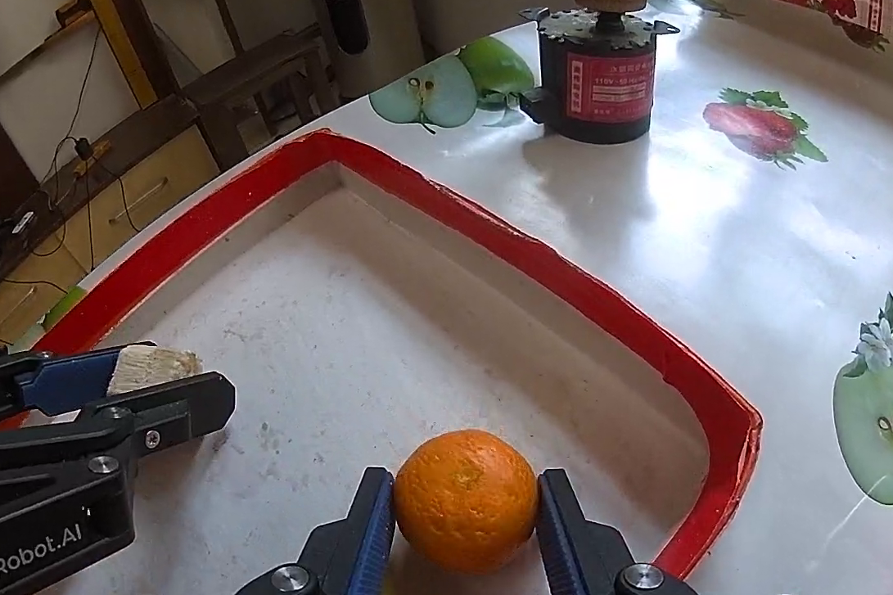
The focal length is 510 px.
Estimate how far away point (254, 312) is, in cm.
18.3
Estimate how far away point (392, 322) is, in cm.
17.1
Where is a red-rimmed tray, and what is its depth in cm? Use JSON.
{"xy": [529, 249], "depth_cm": 14.9}
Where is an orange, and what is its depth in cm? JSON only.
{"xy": [466, 500], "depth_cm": 10.5}
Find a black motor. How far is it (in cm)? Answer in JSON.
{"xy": [598, 73], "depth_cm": 19.6}
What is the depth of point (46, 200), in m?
1.25
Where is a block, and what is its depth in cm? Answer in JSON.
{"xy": [158, 362], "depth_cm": 14.3}
